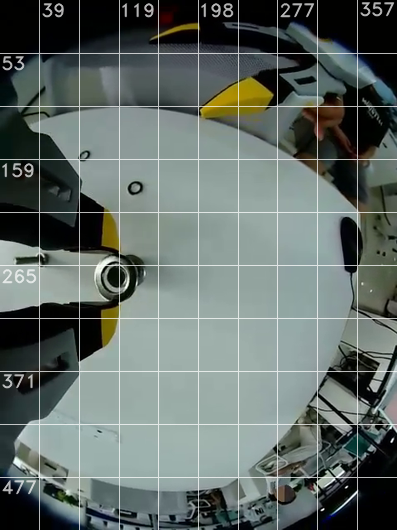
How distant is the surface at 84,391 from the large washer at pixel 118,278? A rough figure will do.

Roughly 23 cm.

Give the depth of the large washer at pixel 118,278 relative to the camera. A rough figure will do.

The camera is 12 cm from the large washer at pixel 118,278.

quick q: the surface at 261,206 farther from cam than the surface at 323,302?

no

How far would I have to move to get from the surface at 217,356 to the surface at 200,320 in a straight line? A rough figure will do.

Around 6 cm, point to point.

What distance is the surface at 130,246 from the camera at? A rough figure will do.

About 19 cm.

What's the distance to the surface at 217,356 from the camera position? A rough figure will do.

That's 21 cm.

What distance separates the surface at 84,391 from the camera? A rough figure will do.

Roughly 19 cm from the viewpoint.

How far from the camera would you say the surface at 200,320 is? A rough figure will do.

I'd say 21 cm.

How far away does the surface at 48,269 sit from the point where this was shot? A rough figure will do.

It's roughly 17 cm from the lens.

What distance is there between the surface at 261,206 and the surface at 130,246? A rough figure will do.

The distance is about 17 cm.

